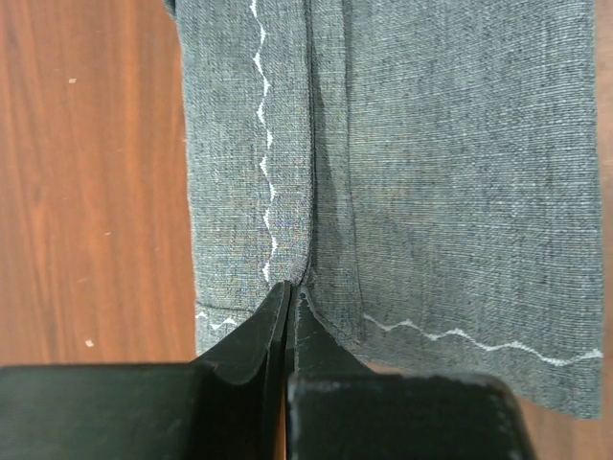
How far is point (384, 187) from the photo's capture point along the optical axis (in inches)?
5.96

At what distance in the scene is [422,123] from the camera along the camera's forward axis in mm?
144

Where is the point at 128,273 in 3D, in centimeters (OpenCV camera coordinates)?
(-12.3, 2.7, 24.8)

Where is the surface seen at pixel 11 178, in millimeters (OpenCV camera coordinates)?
(-245, -44, 300)

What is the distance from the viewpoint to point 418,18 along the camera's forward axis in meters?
0.144

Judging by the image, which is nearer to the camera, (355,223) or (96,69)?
(355,223)

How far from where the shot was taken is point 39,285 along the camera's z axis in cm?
29.6

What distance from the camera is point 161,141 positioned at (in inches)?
8.85

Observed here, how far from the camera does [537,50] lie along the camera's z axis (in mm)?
124

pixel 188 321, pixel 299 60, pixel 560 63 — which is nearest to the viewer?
pixel 560 63

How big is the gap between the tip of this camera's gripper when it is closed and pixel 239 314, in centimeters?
3.4

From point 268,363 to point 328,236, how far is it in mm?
89

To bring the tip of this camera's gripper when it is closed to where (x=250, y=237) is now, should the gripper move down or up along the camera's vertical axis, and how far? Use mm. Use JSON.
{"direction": "up", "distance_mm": 23}

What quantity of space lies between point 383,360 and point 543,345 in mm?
60

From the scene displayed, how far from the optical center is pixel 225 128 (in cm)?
16.7

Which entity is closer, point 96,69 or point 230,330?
point 230,330

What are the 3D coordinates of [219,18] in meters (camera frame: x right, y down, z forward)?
(-0.042, -0.096, 0.165)

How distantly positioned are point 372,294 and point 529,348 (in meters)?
0.060

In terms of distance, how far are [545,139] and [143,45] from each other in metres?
0.223

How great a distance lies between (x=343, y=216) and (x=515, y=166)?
6.7 centimetres

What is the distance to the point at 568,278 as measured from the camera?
0.402ft

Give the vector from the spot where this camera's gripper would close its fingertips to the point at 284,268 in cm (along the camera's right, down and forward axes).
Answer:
(-0.4, -0.9, 1.4)

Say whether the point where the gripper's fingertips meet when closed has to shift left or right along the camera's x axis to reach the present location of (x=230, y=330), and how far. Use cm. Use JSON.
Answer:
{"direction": "left", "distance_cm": 2.9}

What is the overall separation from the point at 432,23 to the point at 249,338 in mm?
132

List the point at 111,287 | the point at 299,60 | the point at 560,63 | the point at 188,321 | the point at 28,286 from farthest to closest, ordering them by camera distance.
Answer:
the point at 28,286 > the point at 111,287 > the point at 188,321 > the point at 299,60 > the point at 560,63

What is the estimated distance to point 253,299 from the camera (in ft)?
0.547

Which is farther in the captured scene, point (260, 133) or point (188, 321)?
point (188, 321)
